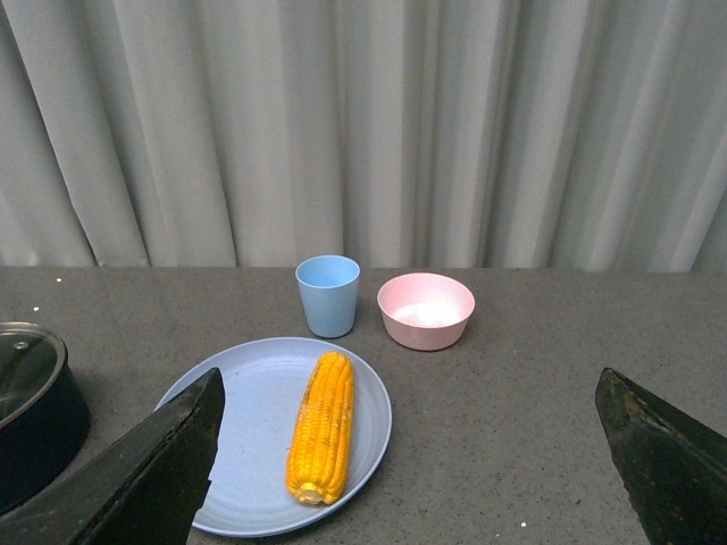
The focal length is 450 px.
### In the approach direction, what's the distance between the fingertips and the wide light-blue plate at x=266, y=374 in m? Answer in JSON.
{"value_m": 0.303}

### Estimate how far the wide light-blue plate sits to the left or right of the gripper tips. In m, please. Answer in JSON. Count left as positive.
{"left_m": 0.117}

